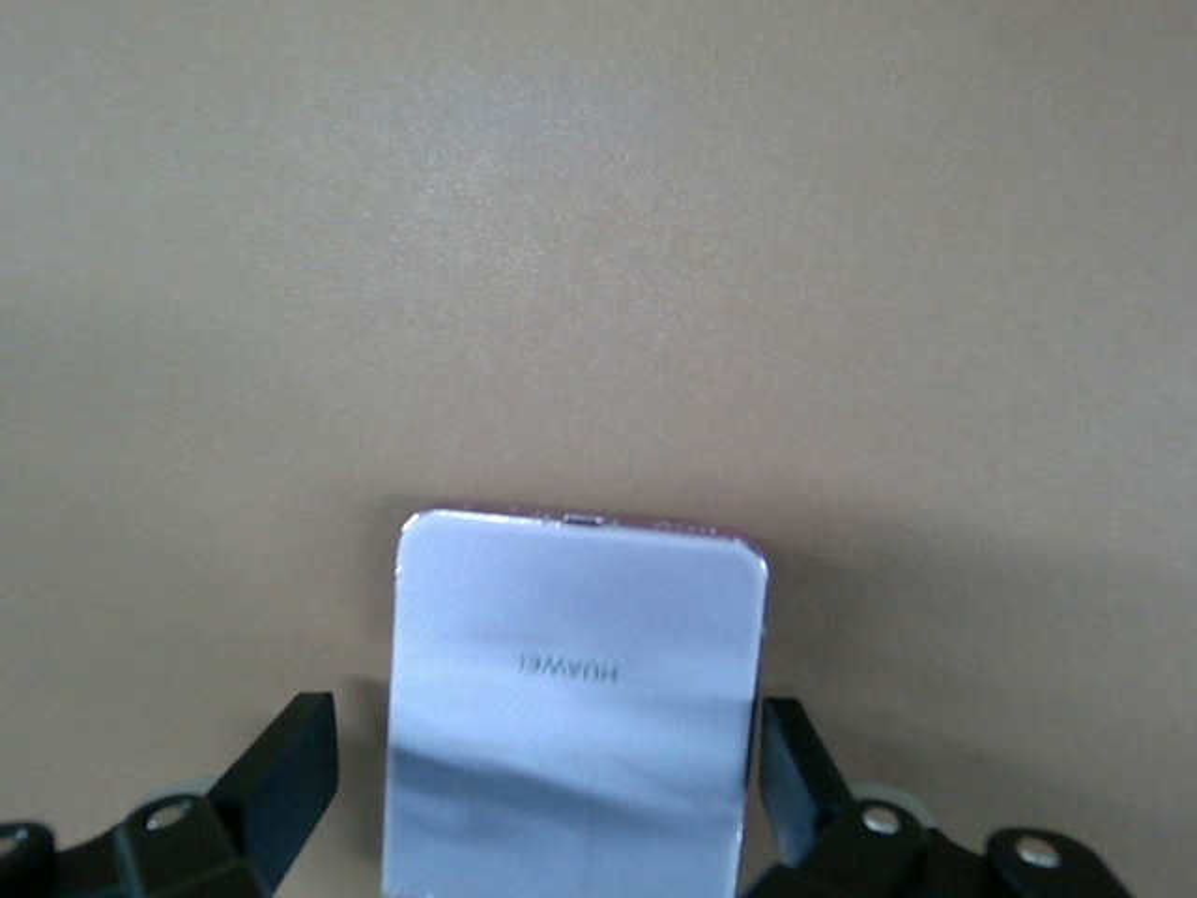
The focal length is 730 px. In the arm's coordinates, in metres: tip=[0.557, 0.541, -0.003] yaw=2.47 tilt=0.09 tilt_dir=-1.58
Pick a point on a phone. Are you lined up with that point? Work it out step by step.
Phone: at (580, 650)
Spot straight below the gripper: (555, 715)
Gap right in the image ≈ 0.008 m
Gap up in the image ≈ 0.022 m
Image right, in the arm's axes = (cos(yaw), sin(yaw)) = (cos(2.47), sin(2.47)) = (-0.783, 0.622)
Image up, in the arm's axes = (-sin(yaw), cos(yaw)) = (-0.622, -0.783)
Move = gap right * image right + gap up * image up = 0.008 * (-0.783, 0.622) + 0.022 * (-0.622, -0.783) = (-0.020, -0.012) m
New position = tip + move = (0.557, 0.541) + (-0.020, -0.012) = (0.537, 0.529) m
Distance to move = sqrt((-0.020)^2 + (-0.012)^2) = 0.023 m
Lined up (within 0.02 m)? 0.023 >= 0.02, so no
